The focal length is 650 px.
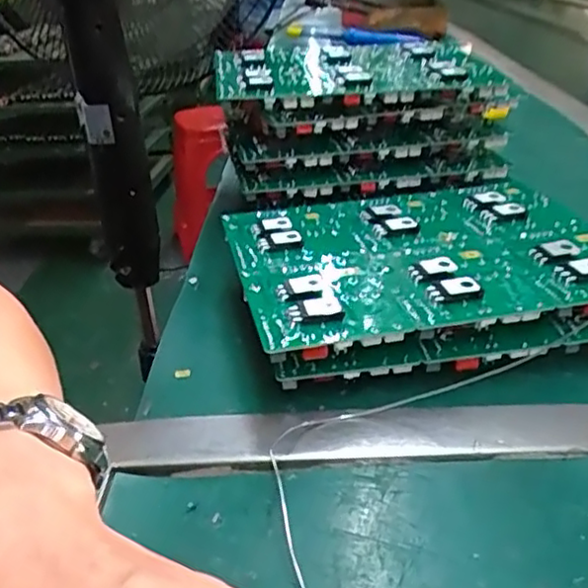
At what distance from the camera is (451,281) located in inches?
13.10

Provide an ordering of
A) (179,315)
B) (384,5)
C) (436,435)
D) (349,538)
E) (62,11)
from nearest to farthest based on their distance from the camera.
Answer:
(349,538) → (436,435) → (179,315) → (62,11) → (384,5)

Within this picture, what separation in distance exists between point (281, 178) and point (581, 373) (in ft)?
0.866

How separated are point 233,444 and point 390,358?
86 millimetres

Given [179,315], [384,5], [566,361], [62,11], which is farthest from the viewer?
[384,5]

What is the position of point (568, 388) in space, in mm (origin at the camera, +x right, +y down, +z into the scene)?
(144, 50, 340)

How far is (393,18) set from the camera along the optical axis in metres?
1.459

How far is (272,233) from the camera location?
39.6 cm

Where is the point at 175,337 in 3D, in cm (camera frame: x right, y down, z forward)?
(-7.3, 2.7, 40.0)

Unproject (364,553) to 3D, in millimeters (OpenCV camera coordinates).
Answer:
(28, 103, 257)

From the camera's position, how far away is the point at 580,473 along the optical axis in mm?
283

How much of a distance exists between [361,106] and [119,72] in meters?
0.406

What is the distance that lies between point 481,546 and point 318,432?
0.088 m

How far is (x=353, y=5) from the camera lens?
1.524 m

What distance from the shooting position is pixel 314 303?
0.323 metres

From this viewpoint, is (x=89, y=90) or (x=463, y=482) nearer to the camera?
(x=463, y=482)

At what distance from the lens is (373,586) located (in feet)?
0.802

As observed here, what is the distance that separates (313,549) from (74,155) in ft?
7.162

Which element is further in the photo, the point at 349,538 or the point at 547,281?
the point at 547,281

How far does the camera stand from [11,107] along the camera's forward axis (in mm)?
2270

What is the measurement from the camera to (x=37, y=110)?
2.252 meters

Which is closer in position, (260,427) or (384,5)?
(260,427)

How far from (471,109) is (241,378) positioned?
317 mm
